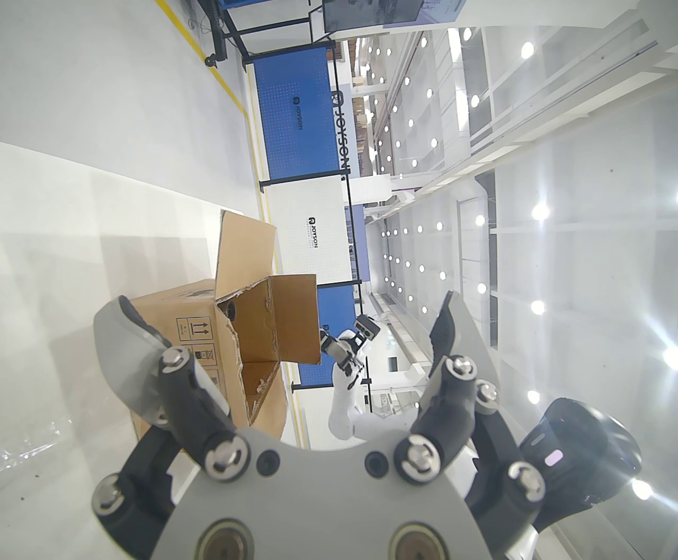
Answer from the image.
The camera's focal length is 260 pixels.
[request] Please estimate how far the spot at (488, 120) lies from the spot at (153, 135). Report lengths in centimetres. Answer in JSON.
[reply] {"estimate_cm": 485.0}
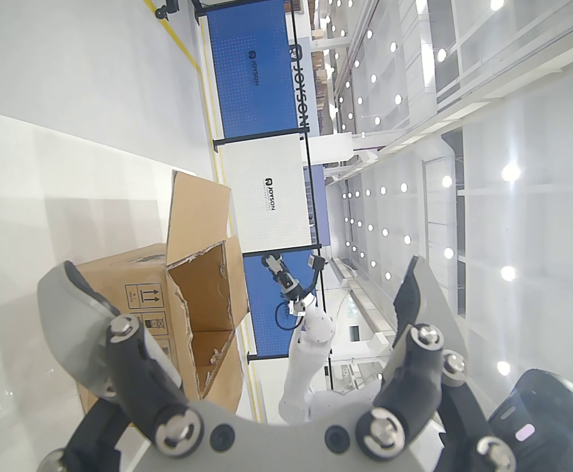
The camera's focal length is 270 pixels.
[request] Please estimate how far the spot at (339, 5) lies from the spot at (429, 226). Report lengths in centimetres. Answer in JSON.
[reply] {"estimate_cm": 513.5}
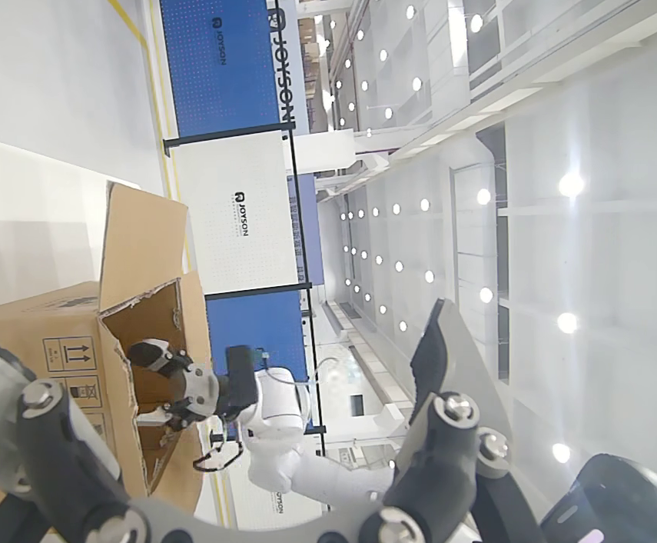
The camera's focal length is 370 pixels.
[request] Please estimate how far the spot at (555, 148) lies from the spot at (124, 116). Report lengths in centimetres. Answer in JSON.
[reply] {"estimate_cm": 399.3}
